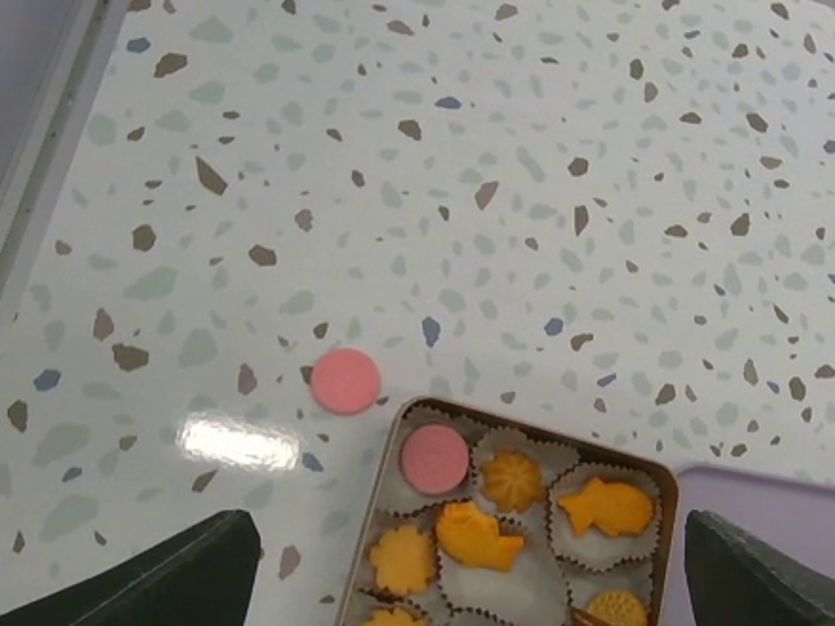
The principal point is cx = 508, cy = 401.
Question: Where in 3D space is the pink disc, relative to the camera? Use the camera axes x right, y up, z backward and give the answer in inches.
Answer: (-4.2, 0.6, -19.2)

